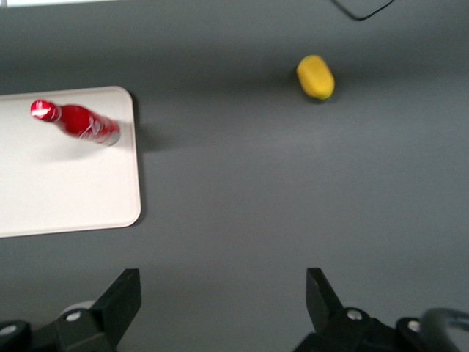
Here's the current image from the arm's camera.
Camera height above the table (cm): 55
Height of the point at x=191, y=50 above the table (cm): 0
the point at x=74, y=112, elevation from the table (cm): 14
